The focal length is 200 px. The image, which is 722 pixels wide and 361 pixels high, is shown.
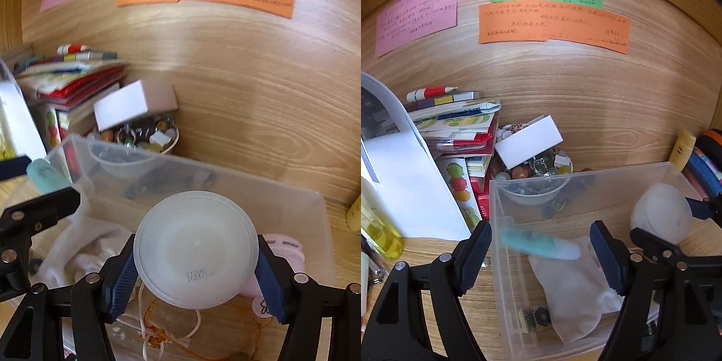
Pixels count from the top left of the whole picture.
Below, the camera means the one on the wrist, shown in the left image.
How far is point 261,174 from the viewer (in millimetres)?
260

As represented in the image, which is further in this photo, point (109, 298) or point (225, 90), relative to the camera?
point (225, 90)

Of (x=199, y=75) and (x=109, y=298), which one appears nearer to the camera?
(x=109, y=298)

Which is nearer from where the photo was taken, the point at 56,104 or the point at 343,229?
the point at 56,104

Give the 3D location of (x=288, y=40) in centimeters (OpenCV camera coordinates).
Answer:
(10.6, -14.4, 14.6)

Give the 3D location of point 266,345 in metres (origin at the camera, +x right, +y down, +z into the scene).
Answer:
(0.070, 0.139, 0.116)

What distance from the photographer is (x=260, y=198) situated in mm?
164

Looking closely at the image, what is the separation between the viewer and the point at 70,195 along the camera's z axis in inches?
4.39

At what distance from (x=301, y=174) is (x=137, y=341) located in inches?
10.57

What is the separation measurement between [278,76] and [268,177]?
13.6 cm

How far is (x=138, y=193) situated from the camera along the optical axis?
224mm

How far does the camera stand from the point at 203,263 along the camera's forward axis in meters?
0.089

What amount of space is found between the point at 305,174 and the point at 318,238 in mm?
136

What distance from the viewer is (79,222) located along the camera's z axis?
0.152 m

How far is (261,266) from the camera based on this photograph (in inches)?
3.41

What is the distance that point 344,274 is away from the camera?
0.509 ft

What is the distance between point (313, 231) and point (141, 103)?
7.49 inches
